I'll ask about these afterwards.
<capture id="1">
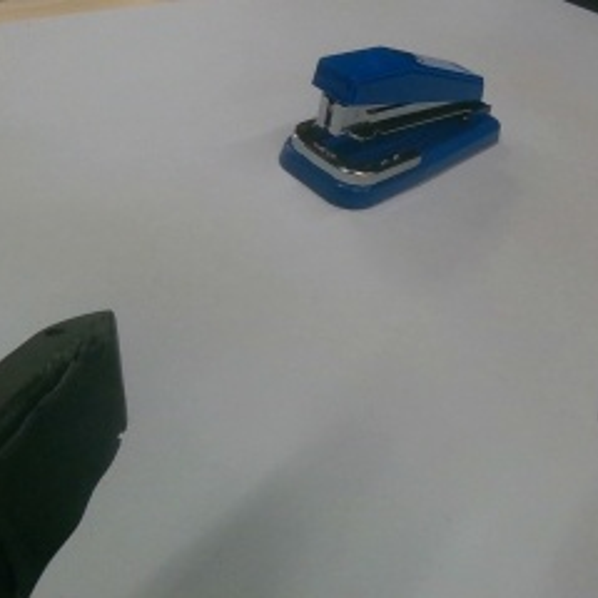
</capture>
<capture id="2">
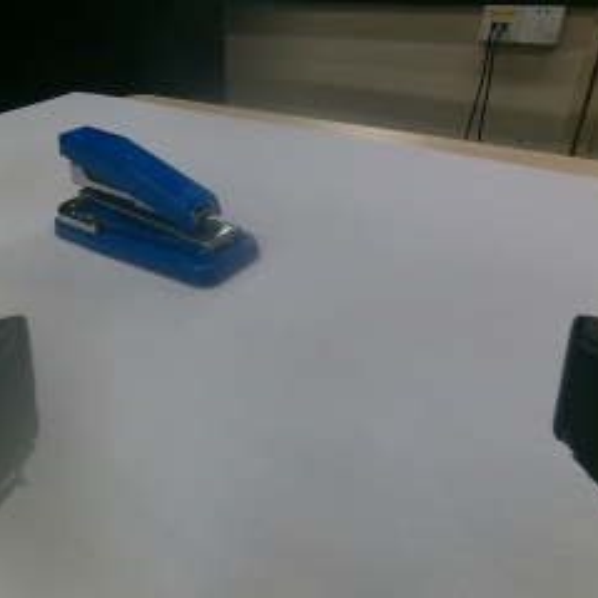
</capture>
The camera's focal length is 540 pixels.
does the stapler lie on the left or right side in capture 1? right
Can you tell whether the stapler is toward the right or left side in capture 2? left
